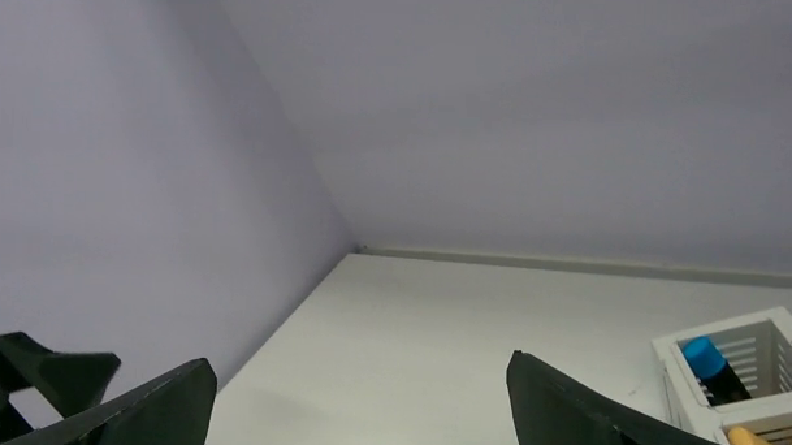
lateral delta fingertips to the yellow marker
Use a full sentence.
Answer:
The off-center distance of the yellow marker from the gripper centerline is 10.2 inches right.
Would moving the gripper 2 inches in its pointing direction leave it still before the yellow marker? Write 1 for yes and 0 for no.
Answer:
1
